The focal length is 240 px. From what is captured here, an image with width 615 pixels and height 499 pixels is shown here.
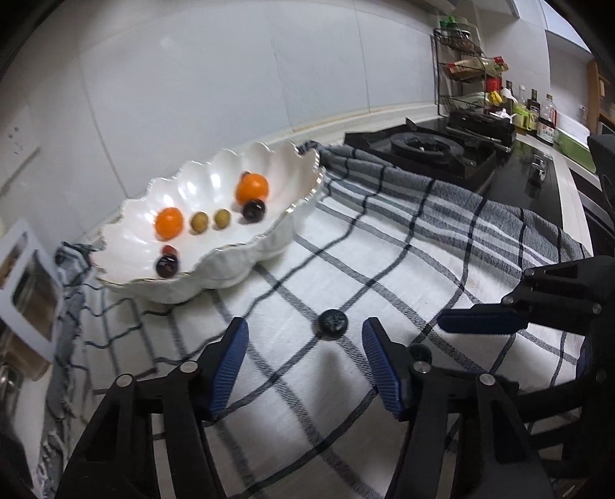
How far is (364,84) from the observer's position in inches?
18.39

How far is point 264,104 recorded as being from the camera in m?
0.37

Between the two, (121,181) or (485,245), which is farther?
(121,181)

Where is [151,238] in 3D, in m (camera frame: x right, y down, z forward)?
(-0.208, -0.030, 0.273)

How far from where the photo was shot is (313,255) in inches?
8.98

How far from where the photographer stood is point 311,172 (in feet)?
0.81

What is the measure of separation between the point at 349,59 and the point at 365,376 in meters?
0.62

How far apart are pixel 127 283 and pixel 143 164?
271 mm

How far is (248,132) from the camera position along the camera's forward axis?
38.4 centimetres

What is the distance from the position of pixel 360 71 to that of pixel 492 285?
567 mm

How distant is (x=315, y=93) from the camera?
16.32 inches

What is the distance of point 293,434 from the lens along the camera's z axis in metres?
0.12

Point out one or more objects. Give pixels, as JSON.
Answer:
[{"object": "black gas hob", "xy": [422, 148]}]

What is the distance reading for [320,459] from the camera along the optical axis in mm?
102

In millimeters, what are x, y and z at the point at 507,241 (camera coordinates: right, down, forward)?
(211, -20, 178)

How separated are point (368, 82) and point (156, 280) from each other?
0.64 meters

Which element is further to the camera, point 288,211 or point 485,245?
point 485,245

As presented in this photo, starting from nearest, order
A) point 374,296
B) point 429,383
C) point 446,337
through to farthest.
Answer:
point 429,383, point 446,337, point 374,296
